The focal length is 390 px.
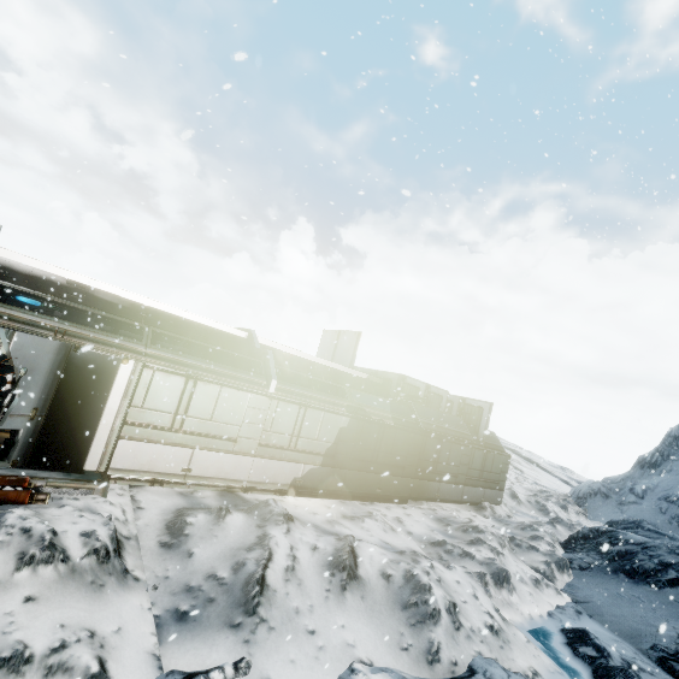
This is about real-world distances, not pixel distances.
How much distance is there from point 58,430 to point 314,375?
831cm

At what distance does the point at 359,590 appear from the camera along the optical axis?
796cm

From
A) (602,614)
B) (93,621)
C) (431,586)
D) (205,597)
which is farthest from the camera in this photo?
(602,614)

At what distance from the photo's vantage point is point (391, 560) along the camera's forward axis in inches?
360

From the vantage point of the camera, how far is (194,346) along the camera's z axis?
16524 millimetres

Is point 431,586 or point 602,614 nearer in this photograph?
point 431,586

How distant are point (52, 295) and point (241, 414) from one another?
5749mm

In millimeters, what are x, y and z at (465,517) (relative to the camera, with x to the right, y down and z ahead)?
(5425, 7706, 16507)

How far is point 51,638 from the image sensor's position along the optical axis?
15.6 ft

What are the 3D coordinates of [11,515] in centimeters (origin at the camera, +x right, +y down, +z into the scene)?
(-498, 270, 586)

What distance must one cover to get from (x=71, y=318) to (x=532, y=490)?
30.7m

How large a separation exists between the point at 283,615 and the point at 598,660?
7590mm

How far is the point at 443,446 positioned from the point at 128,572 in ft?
42.0

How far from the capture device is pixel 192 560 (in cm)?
727

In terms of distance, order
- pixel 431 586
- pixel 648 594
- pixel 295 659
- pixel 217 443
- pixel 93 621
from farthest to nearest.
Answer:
pixel 648 594 > pixel 217 443 > pixel 431 586 > pixel 295 659 > pixel 93 621

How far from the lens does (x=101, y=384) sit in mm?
9007

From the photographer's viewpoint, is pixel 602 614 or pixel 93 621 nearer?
pixel 93 621

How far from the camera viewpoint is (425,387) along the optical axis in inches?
730

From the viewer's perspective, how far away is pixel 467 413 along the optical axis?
20.0m

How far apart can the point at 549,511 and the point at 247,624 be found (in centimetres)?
2197

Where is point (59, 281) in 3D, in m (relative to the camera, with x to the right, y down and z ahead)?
(-7.60, -1.55, 10.52)

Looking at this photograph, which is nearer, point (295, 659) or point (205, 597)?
point (295, 659)

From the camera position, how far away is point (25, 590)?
17.1 feet
